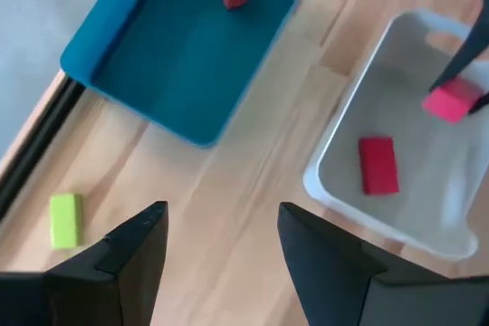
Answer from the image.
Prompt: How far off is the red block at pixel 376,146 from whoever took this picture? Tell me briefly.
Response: The distance from the camera to the red block at pixel 376,146 is 31.0 centimetres.

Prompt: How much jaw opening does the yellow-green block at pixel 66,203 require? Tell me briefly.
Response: The real width of the yellow-green block at pixel 66,203 is roughly 3.2 centimetres.

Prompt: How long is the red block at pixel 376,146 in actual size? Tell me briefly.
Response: At its longest, the red block at pixel 376,146 measures roughly 6.0 centimetres.

